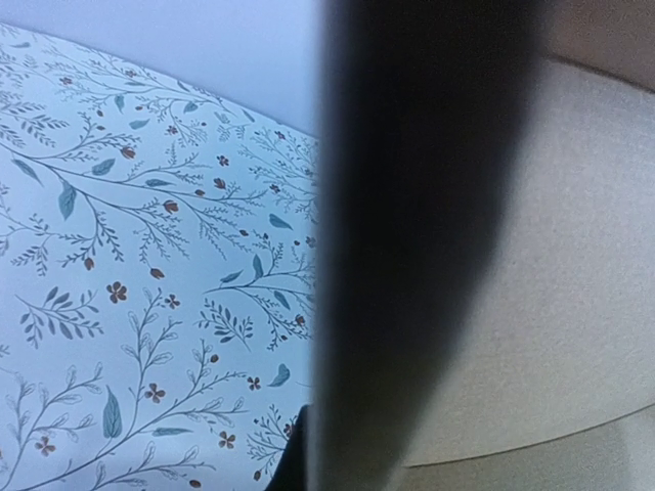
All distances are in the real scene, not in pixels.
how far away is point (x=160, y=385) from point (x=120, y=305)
65 mm.

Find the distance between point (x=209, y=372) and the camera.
243 mm.

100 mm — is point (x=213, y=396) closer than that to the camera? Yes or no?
No.

